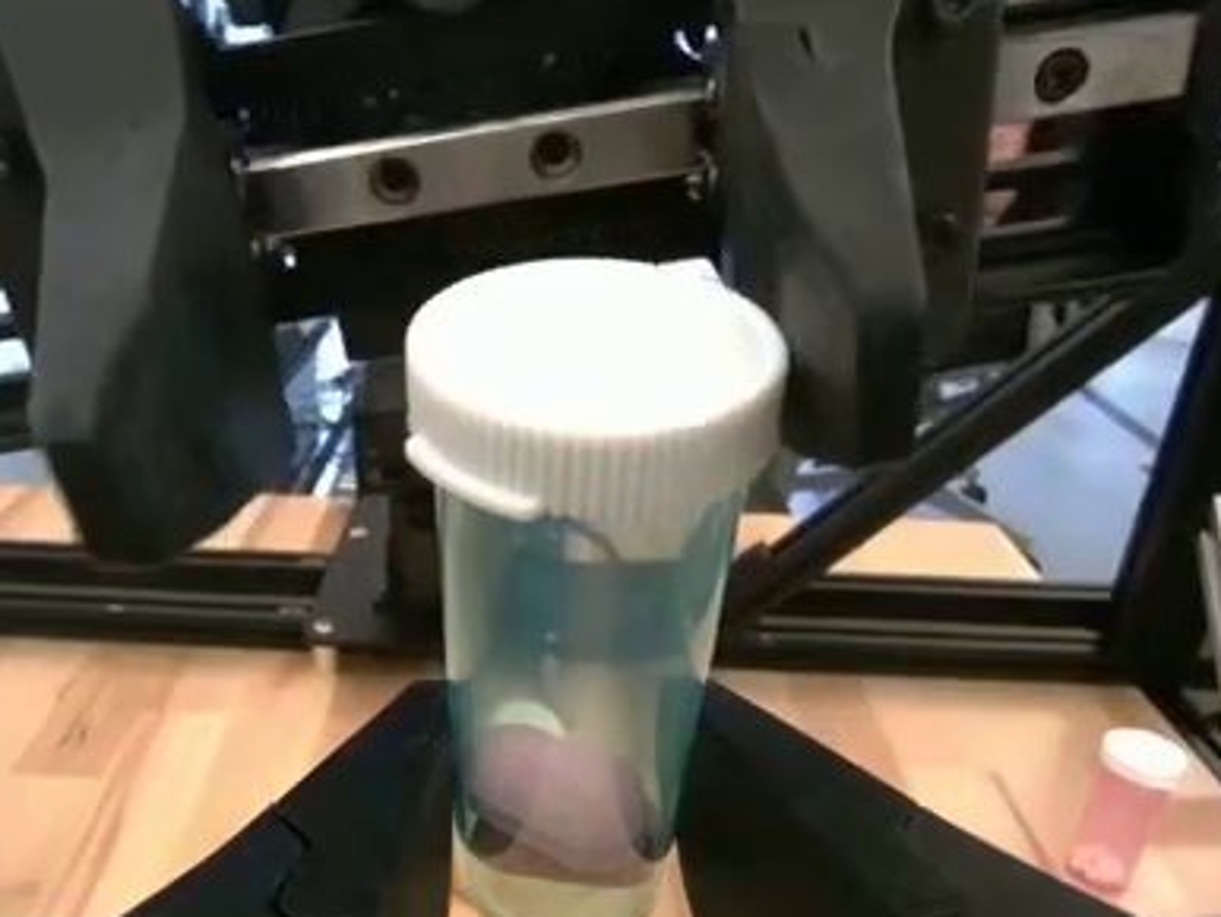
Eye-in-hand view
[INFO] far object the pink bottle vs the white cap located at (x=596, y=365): The pink bottle.
